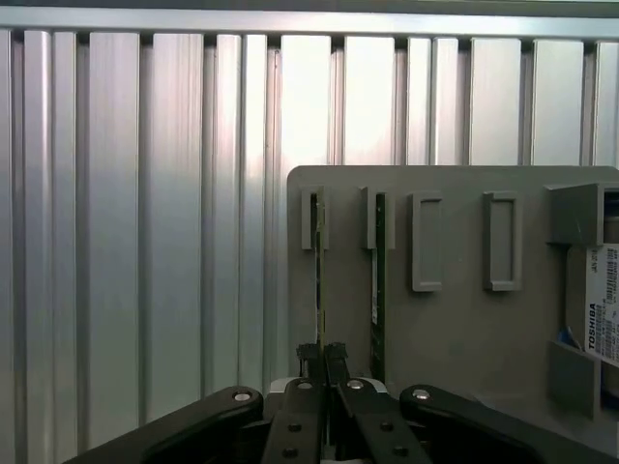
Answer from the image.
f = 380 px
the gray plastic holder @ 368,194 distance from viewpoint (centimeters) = 21.1
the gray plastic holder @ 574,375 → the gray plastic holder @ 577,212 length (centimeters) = 9.2
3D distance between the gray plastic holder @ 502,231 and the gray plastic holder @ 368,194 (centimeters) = 8.5
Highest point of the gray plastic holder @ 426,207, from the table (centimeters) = 1.9
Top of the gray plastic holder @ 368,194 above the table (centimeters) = 3.2
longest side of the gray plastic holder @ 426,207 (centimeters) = 5.9
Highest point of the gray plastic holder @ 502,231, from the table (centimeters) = 1.9
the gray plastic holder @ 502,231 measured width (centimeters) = 2.0
